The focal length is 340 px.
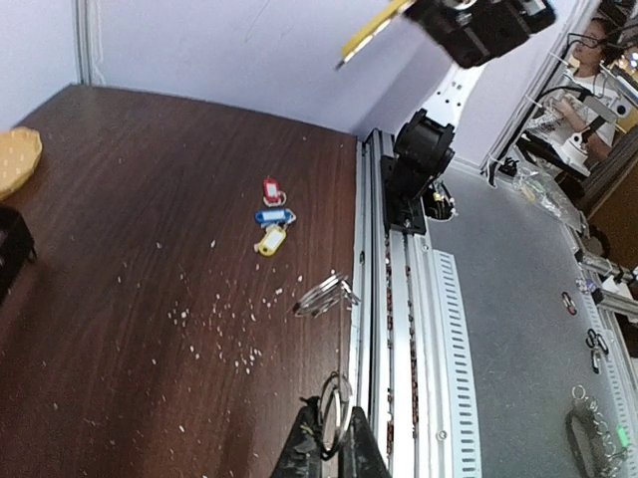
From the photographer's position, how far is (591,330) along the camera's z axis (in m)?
0.48

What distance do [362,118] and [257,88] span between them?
0.24 m

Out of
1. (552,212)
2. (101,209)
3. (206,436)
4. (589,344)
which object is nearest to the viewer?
(206,436)

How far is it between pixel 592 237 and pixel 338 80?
2480 millimetres

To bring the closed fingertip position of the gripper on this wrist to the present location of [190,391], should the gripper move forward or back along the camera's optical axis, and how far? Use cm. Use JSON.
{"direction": "forward", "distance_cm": 18.8}

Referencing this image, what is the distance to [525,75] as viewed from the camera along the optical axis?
562mm

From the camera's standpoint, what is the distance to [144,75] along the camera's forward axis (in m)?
0.63

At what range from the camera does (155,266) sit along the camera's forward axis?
35.5cm

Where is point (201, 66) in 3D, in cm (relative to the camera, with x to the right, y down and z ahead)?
(-27.4, -39.5, 61.7)

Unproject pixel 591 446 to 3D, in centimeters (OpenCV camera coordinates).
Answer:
(38.6, 29.1, 32.8)

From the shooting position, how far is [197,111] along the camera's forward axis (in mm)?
591

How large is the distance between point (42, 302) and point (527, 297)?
690mm

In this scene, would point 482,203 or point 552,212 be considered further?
point 552,212

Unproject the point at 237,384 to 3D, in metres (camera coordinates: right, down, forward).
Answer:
(-0.088, 0.132, 0.300)

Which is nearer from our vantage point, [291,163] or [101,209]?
[101,209]

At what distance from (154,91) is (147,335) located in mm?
624

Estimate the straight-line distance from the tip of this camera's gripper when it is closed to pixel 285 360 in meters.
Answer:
0.25

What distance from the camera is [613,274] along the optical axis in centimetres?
61.2

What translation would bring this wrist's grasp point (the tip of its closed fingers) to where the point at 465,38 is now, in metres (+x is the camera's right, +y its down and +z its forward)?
(0.073, -0.166, 0.053)

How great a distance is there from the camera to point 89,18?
0.50m

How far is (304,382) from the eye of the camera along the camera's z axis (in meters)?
0.32

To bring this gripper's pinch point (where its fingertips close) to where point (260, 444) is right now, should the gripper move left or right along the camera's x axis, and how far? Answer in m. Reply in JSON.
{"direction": "left", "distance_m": 0.063}

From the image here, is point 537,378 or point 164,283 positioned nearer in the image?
point 164,283

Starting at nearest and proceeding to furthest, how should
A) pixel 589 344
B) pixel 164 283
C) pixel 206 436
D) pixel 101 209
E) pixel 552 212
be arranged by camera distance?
pixel 206 436
pixel 164 283
pixel 101 209
pixel 589 344
pixel 552 212

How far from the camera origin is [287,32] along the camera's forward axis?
0.56 m

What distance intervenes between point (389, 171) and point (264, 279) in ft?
1.08

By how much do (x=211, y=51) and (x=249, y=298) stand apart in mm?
546
